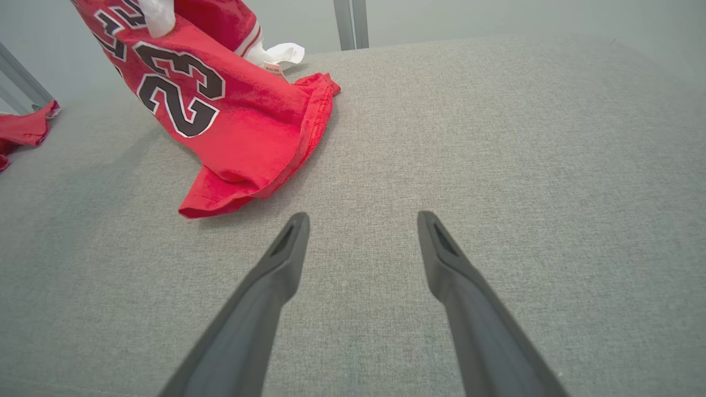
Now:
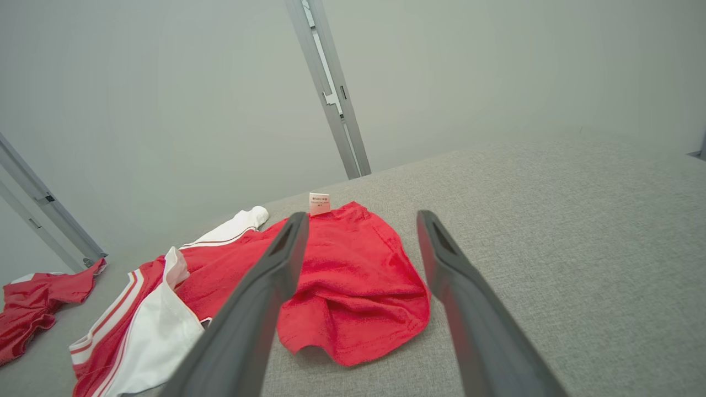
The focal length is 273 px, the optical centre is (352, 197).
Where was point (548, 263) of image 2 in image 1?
[546, 167]
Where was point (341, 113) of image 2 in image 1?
out of view
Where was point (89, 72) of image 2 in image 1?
out of view
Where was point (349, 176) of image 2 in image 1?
[343, 50]
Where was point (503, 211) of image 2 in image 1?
[514, 110]
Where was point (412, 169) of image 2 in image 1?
[422, 49]
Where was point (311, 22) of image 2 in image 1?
out of view
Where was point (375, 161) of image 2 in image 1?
[375, 35]
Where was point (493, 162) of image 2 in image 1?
[514, 56]
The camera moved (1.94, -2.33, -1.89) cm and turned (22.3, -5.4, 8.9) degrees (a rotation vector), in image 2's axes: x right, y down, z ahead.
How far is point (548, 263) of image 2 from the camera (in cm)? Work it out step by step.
Same point in image 1: (546, 167)
Lens distortion: small
With the camera's turn undone = (546, 167) rotated by (-22.3, 5.4, -8.9) degrees = (591, 242)
Disparity in x = 591 - 548 = 43 px
Pixels from centre = 591 - 352 = 239 px
Depth = (focal length · move right - pixels from centre · move ahead) / disparity = (273 · 1.94 - 239 · (-1.89)) / 43 = (529.62 - (-451.71)) / 43 = 981.33 / 43 = 22.8 cm
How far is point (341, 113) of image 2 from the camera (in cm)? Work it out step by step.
Same point in image 1: out of view, so can't triangulate
Depth by eye ≈ 74.9 cm
